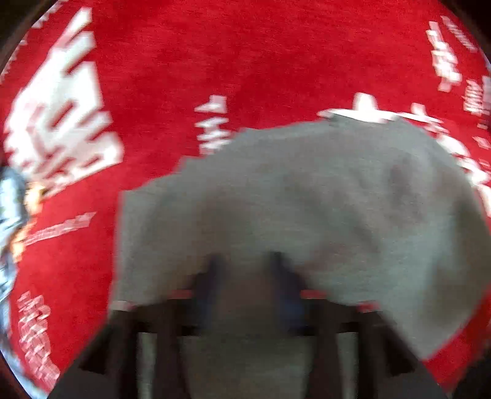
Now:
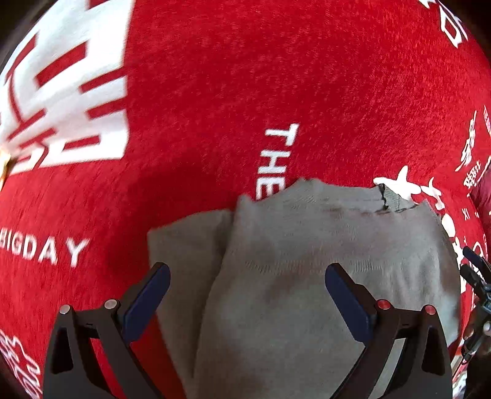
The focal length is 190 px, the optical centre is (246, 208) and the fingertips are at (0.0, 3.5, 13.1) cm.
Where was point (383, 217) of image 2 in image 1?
[327, 138]
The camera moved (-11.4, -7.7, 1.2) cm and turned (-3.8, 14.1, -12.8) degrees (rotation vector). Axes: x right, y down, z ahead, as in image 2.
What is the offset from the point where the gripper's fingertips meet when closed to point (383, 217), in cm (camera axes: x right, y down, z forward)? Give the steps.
In image 1: (327, 138)
Lens distortion: too large to triangulate
Depth by eye ≈ 18.7 cm
Right of the camera ≈ 16.8 cm
Down from the camera ≈ 1.1 cm
Offset = (right, down, depth) − fingertips = (16.8, 1.1, 18.7) − (0.0, 3.5, 13.1) = (16.8, -2.4, 5.6) cm
Would closing now pinch that exact spot? no
